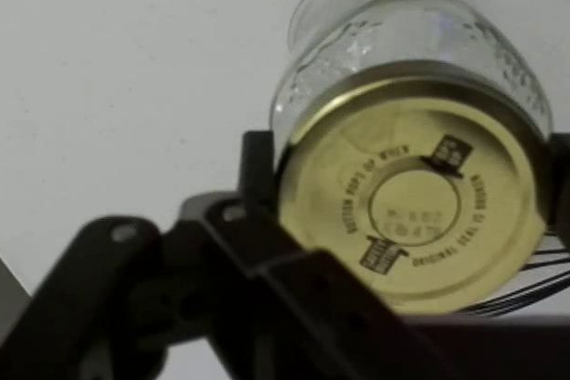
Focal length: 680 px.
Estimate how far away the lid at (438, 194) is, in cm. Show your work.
Actual size ≈ 6.3 cm
Opposite edges: (311, 108), (529, 256)
Size in the image = √((529 - 311)² + (256 - 108)²) = 263 px
Depth = focal length × actual size / size in the image = 680 × 6.3 / 263 = 16.3 cm
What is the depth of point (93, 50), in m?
0.353
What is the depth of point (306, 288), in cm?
9.3
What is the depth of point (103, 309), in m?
0.095
